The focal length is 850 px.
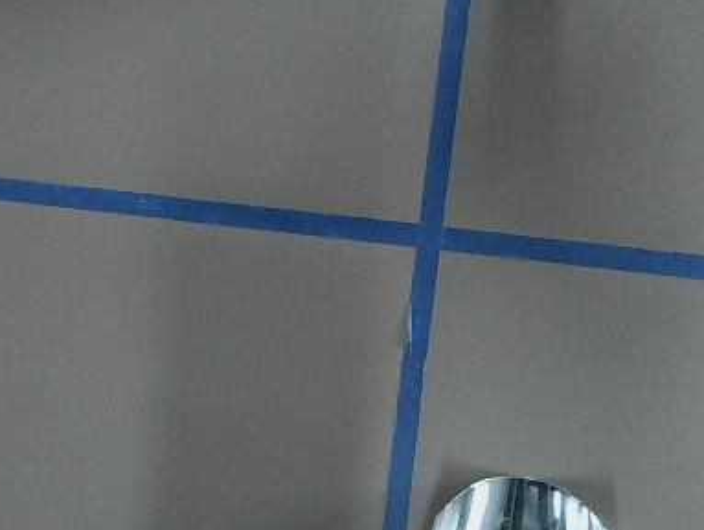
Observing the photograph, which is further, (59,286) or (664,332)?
(59,286)

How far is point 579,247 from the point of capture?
1.128 feet

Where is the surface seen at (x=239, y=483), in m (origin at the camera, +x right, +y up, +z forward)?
(-0.047, -0.091, 0.360)

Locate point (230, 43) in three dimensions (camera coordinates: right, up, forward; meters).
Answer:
(-0.052, 0.095, 0.363)

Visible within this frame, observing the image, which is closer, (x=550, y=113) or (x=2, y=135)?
(x=550, y=113)

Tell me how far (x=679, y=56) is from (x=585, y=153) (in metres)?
0.055

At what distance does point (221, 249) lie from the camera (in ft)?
1.189

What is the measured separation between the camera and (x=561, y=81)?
0.346m

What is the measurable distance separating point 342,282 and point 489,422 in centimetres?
8.3

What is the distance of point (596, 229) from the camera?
34.3 cm

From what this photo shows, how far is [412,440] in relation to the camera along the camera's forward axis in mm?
351

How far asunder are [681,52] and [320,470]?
22.6 cm

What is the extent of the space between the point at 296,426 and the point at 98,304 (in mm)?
100

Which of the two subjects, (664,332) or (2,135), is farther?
(2,135)

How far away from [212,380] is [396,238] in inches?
3.85

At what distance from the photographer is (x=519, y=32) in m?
0.348

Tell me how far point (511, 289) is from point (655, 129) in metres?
0.087

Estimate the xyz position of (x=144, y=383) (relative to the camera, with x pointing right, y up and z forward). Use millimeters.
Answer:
(-88, -50, 366)

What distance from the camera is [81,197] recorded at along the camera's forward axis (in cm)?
37.0

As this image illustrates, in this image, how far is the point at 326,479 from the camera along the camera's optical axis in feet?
1.166

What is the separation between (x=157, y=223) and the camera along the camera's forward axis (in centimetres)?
36.6
